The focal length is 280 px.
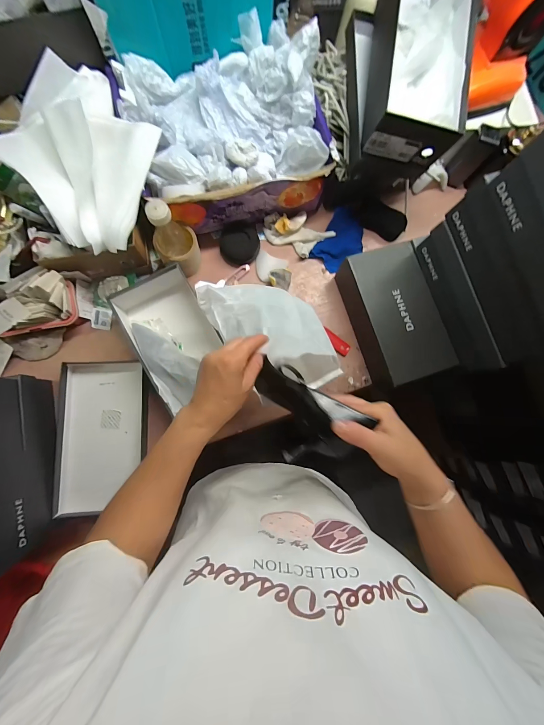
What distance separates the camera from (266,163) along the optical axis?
0.610 metres

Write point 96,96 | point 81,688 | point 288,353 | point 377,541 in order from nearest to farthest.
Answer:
point 81,688, point 377,541, point 288,353, point 96,96

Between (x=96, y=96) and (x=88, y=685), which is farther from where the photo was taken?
(x=96, y=96)

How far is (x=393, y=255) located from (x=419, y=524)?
20.34 inches

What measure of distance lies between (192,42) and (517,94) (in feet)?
2.450

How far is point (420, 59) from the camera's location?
0.500m

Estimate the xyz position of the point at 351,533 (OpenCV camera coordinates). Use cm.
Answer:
(8.1, 17.7, 29.0)

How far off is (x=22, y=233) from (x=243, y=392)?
0.552 metres

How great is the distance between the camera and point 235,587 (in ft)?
0.723

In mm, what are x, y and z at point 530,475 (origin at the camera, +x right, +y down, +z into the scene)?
(704, 306, 766)

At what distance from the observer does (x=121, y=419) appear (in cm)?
60.5

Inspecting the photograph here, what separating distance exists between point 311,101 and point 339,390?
601 mm

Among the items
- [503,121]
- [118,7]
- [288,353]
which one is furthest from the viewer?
[503,121]

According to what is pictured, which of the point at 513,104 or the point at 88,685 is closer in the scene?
the point at 88,685

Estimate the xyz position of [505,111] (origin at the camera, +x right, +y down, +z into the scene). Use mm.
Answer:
(553, -594, 665)

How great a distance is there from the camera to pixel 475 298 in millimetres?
516

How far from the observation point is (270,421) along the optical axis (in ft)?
2.002

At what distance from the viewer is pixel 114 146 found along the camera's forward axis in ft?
1.718

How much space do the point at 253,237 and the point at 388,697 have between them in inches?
27.42

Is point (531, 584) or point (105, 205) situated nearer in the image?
point (105, 205)

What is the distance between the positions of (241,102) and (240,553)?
76.8 cm

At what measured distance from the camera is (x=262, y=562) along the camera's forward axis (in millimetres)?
243

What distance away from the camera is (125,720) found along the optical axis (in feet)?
0.491
